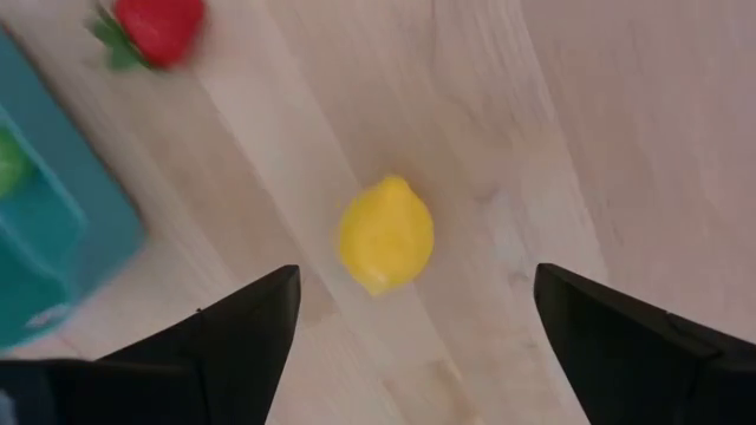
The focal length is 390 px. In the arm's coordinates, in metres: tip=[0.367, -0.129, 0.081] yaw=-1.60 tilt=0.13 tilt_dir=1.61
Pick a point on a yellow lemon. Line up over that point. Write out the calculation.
Yellow lemon: pixel (386, 222)
Going straight down, the gripper lands at: (422, 206)
Error right in the picture ≈ -0.014 m
Error up in the picture ≈ -0.004 m
Picture right, in the arm's axes = (cos(yaw), sin(yaw)) = (cos(-1.60), sin(-1.60)) = (-0.029, -1.000)
Picture up, in the arm's axes = (-sin(yaw), cos(yaw)) = (1.000, -0.029)
Move = error right * picture right + error up * picture up = -0.014 * (-0.029, -1.000) + (-0.004) * (1.000, -0.029) = (-0.004, 0.014) m
Target = tip + move = (0.367, -0.129) + (-0.004, 0.014) = (0.363, -0.115) m
Distance to move = sqrt((-0.004)^2 + 0.014^2) = 0.015 m
Lined up before moving (within 0.02 m)? 0.015 < 0.02, so yes
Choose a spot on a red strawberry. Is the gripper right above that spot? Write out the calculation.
Red strawberry: pixel (150, 34)
Going straight down, the gripper lands at: (422, 206)
Error right in the picture ≈ -0.110 m
Error up in the picture ≈ 0.068 m
Picture right, in the arm's axes = (cos(yaw), sin(yaw)) = (cos(-1.60), sin(-1.60)) = (-0.029, -1.000)
Picture up, in the arm's axes = (-sin(yaw), cos(yaw)) = (1.000, -0.029)
Move = error right * picture right + error up * picture up = -0.110 * (-0.029, -1.000) + 0.068 * (1.000, -0.029) = (0.071, 0.108) m
Target = tip + move = (0.367, -0.129) + (0.071, 0.108) = (0.438, -0.021) m
Distance to move = sqrt(0.071^2 + 0.108^2) = 0.129 m
Lined up (within 0.02 m)? 0.129 >= 0.02, so no
